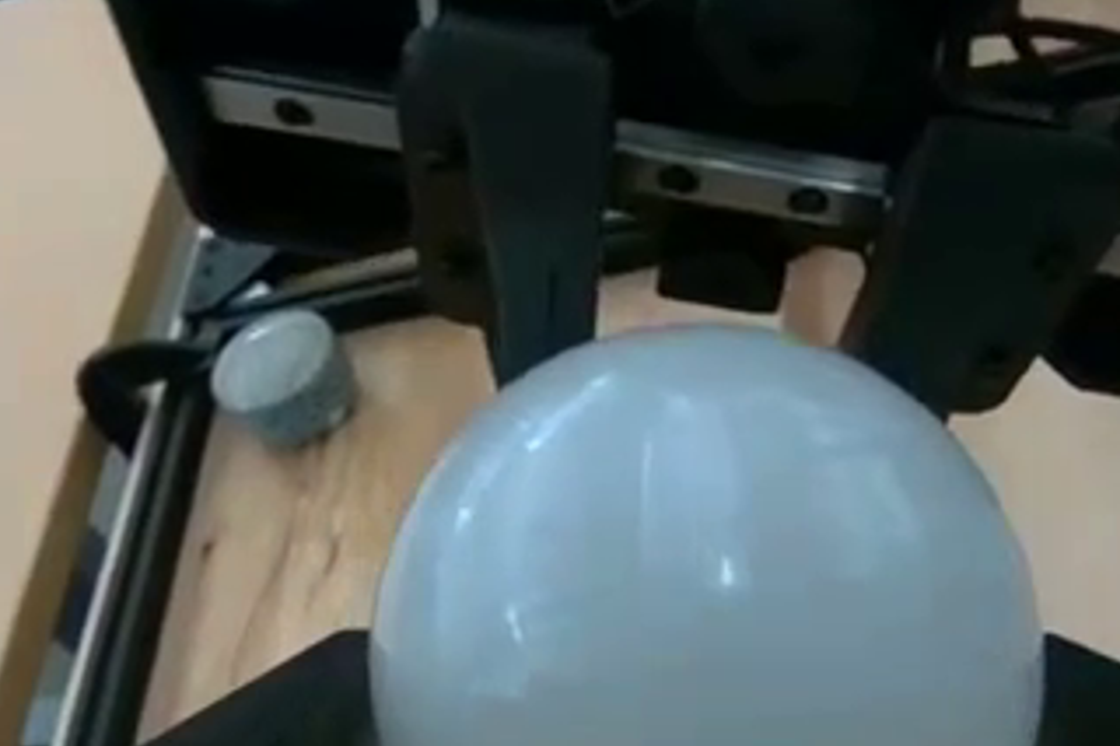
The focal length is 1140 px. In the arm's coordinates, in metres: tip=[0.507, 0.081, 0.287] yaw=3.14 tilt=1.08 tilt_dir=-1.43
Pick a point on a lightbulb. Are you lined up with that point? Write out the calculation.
Lightbulb: pixel (687, 544)
Going straight down, the gripper lands at: (699, 681)
Error right in the image ≈ 0.004 m
Error up in the image ≈ -0.002 m
Image right, in the arm's axes = (cos(yaw), sin(yaw)) = (cos(3.14), sin(3.14)) = (-1.000, 0.002)
Image up, in the arm's axes = (-sin(yaw), cos(yaw)) = (-0.002, -1.000)
Move = error right × image right + error up × image up = 0.004 × (-1.000, 0.002) + (-0.002) × (-0.002, -1.000) = (-0.004, 0.002) m
Target = tip + move = (0.507, 0.081) + (-0.004, 0.002) = (0.503, 0.083) m
Distance to move = √((-0.004)² + 0.002²) = 0.004 m
Lined up (within 0.02 m)? 0.004 < 0.02, so yes
